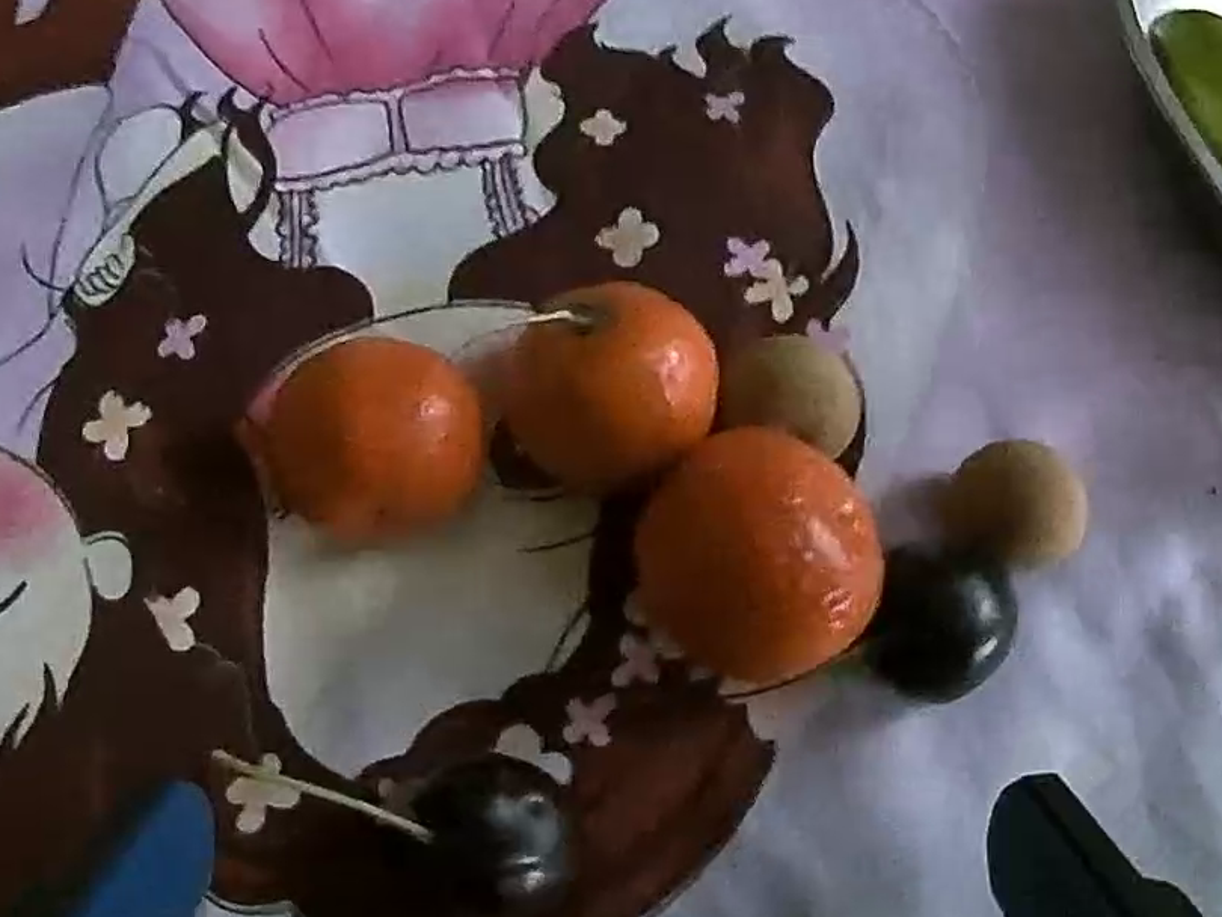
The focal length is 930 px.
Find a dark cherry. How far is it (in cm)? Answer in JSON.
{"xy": [503, 839], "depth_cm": 13.8}
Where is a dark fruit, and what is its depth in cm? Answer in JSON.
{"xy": [946, 622], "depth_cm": 15.1}
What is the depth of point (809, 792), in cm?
15.7
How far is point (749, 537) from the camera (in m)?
0.14
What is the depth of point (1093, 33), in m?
0.22
